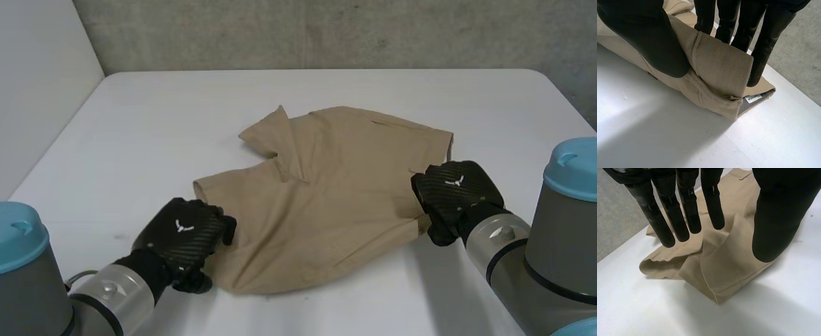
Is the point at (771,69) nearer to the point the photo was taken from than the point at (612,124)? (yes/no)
no
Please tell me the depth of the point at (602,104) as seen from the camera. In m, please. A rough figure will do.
about 0.16 metres
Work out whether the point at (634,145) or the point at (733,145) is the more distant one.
the point at (733,145)
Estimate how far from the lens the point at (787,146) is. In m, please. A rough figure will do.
about 0.26 metres
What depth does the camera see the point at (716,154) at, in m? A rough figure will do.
about 0.18 metres
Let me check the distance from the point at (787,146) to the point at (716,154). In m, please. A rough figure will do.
about 0.17 metres
